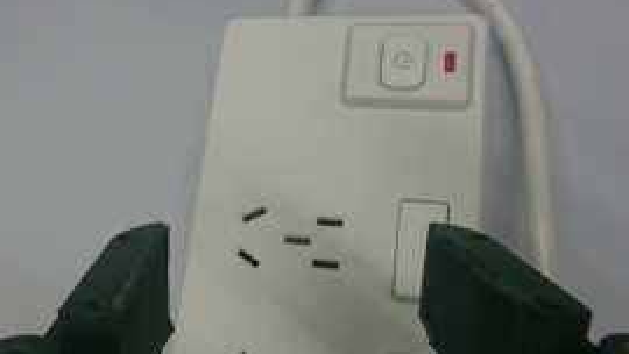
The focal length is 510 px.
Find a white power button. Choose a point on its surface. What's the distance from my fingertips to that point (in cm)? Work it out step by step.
Where the fingertips would meet: at (290, 259), depth ≈ 11.2 cm
White power button: at (404, 47), depth ≈ 15.5 cm
Ahead = object depth − fingertip depth = 15.5 − 11.2 = 4.3 cm
Right of the fingertips ≈ 3.8 cm
Down from the fingertips ≈ -6.3 cm
Straight-line distance = √(ahead² + right² + down²) = √(4.3² + 3.8² + (-6.3)²) = 8.5 cm
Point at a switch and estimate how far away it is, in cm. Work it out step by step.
Pixel: (406, 282)
Edges: (416, 302), (425, 202)
Size in pixels = √((425 − 416)² + (302 − 202)²) = 100 px
Physical size ≈ 2.8 cm
Distance = focal length × physical size ÷ size in pixels = 510 × 2.8 ÷ 100 = 14.3 cm
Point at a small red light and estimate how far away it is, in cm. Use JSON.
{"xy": [453, 54], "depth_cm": 15.2}
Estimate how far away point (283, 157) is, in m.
0.157
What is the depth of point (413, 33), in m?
0.157
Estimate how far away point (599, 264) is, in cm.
15.2
